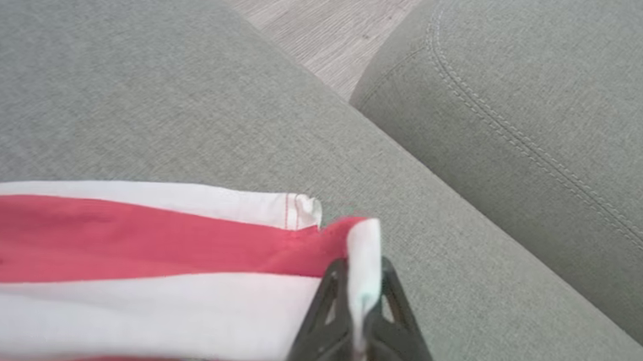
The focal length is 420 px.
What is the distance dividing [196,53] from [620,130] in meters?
0.299

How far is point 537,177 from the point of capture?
308mm

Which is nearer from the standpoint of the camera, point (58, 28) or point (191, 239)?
point (191, 239)

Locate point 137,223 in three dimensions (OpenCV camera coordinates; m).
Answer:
(-0.079, 0.019, 0.185)

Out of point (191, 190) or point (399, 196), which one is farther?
point (399, 196)

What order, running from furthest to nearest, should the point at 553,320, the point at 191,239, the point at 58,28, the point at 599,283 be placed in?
1. the point at 599,283
2. the point at 58,28
3. the point at 553,320
4. the point at 191,239

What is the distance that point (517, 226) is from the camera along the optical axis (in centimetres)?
32.4

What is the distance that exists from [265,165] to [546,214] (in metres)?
0.224

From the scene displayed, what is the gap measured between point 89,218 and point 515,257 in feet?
0.738

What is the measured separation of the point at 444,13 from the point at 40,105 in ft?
0.967

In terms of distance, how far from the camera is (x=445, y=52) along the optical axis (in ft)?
1.099

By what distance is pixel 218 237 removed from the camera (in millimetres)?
188

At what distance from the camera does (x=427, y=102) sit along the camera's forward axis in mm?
338

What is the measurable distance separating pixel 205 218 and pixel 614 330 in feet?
0.808

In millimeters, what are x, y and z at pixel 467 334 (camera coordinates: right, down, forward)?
(73, 77, 195)

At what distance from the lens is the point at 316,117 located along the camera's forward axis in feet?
0.837

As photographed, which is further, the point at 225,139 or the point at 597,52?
the point at 597,52

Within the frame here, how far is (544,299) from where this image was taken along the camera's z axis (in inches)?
8.81

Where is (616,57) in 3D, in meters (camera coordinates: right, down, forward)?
(0.232, -0.097, 0.320)

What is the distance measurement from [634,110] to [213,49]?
0.304 meters

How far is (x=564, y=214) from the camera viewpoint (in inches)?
11.97

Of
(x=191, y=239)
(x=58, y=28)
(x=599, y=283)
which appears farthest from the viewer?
(x=599, y=283)

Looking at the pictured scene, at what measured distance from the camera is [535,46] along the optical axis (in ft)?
1.061
